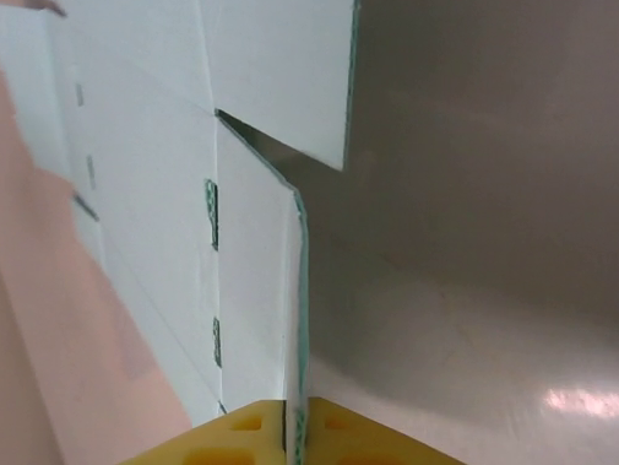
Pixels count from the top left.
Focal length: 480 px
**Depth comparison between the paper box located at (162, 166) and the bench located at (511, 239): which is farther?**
The paper box.

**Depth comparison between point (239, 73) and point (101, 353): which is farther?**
Point (101, 353).

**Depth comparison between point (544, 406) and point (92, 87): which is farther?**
Point (92, 87).

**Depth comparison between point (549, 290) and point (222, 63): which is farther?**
Point (222, 63).

